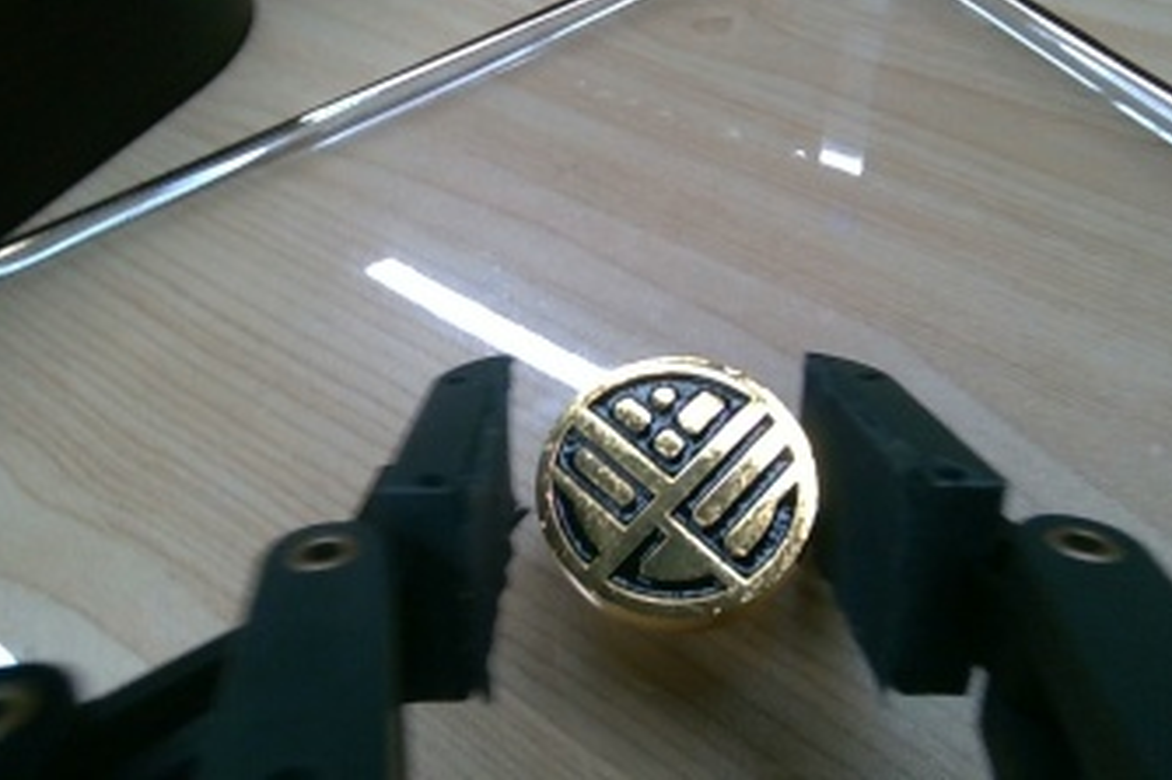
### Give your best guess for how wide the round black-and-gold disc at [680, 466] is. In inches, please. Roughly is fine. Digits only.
1

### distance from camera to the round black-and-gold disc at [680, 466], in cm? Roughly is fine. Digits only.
8

